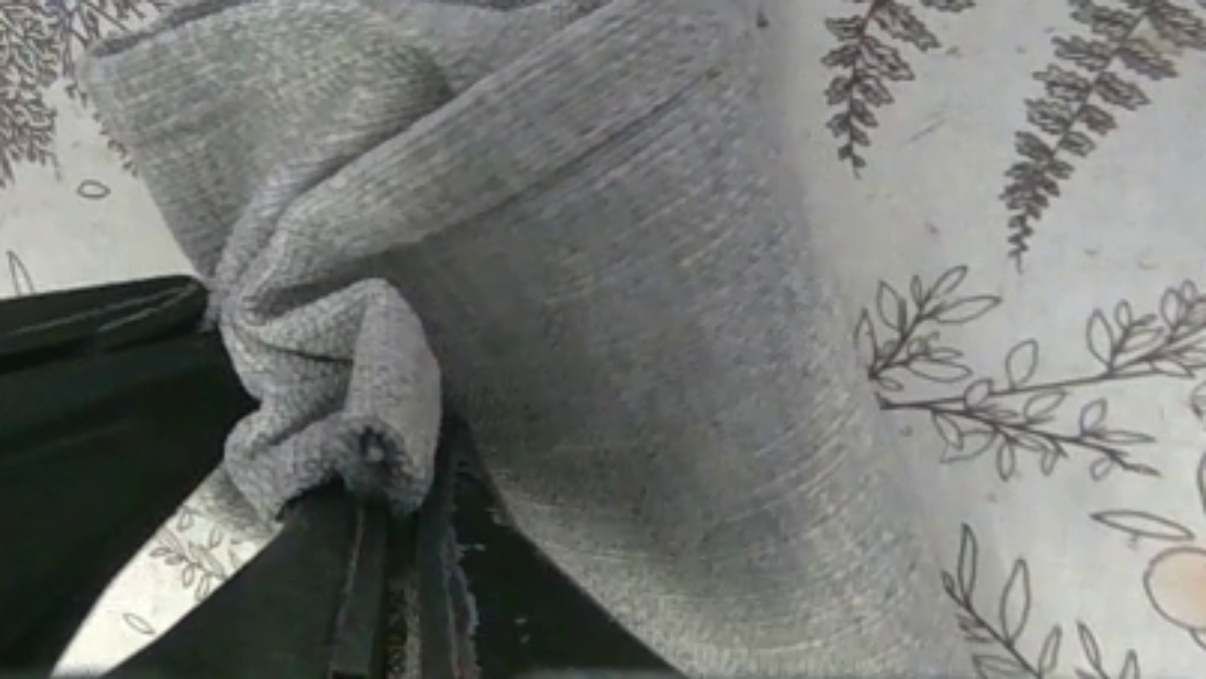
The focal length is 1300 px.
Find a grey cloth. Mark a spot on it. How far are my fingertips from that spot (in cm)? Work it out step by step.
Where the fingertips would meet: at (406, 452), depth: about 14.9 cm
Grey cloth: at (459, 145), depth: about 11.8 cm
Ahead = object depth - fingertip depth = 11.8 - 14.9 = -3.1 cm
Right of the fingertips: about 0.5 cm
Down from the fingertips: about -3.2 cm
Distance = sqrt(ahead^2 + right^2 + down^2) = sqrt((-3.1)^2 + 0.5^2 + (-3.2)^2) = 4.5 cm
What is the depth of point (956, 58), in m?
0.125
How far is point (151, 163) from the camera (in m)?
0.141
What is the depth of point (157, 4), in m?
0.167
